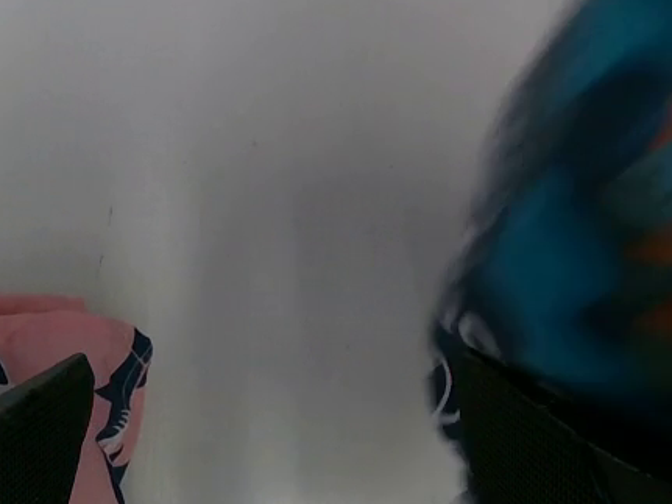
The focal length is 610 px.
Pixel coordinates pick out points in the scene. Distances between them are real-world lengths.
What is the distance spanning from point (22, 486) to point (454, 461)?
244 mm

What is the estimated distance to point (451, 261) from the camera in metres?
0.355

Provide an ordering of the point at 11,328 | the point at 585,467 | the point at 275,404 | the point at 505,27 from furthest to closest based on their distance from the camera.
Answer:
the point at 505,27, the point at 275,404, the point at 11,328, the point at 585,467

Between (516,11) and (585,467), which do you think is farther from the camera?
(516,11)

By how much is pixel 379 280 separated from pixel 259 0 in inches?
7.28

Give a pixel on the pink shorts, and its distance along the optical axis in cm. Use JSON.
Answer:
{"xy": [27, 330], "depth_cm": 22.9}

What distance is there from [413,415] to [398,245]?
0.307 ft

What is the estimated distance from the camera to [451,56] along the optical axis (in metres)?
0.419

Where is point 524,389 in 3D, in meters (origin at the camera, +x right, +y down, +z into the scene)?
(0.036, 0.027, 0.120)

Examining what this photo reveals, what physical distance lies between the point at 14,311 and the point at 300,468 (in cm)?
14.5

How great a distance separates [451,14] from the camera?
43.6cm

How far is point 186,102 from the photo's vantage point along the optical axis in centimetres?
32.8

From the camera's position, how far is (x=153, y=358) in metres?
0.269

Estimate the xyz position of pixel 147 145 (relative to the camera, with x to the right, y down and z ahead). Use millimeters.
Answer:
(-97, -54, 309)

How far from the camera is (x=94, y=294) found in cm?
27.0

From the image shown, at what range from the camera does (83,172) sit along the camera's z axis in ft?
0.952

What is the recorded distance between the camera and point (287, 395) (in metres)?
0.287

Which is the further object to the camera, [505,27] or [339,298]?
[505,27]

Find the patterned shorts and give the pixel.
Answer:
[649,198]
